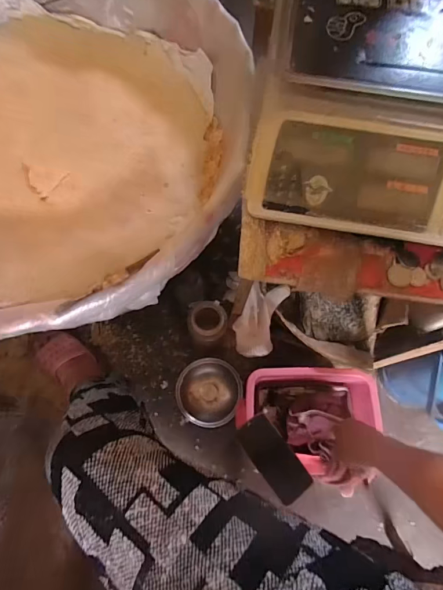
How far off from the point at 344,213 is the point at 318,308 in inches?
20.10

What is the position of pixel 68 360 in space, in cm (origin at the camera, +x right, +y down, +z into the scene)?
(-35.0, 15.0, 85.8)

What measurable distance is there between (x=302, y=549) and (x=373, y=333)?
0.582m

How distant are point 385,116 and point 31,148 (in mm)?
639

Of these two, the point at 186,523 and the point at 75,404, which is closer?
the point at 186,523

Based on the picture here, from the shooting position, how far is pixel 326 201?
1.243 ft

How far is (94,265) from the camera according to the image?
673mm

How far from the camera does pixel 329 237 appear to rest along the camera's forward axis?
409 millimetres

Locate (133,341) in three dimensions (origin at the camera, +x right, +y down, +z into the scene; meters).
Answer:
(-0.221, 0.115, 0.937)

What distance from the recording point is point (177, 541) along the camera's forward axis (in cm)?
36.6

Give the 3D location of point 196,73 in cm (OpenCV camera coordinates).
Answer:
(-5.1, -45.5, 77.3)

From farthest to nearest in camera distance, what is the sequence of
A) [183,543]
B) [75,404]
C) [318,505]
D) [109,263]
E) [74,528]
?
[318,505], [109,263], [75,404], [74,528], [183,543]

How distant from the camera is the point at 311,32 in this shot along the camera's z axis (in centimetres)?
36.5

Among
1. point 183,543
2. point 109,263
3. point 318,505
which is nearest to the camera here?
point 183,543

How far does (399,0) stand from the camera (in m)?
0.385

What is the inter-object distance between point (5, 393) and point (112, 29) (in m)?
0.879

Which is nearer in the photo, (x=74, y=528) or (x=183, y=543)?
(x=183, y=543)

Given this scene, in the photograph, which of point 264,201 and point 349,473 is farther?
point 349,473

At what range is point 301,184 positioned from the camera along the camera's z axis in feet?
1.239

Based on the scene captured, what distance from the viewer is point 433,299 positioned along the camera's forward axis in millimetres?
393

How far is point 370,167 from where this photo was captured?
0.371 m

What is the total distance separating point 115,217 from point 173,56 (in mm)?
384

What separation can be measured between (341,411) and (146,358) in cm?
47.1
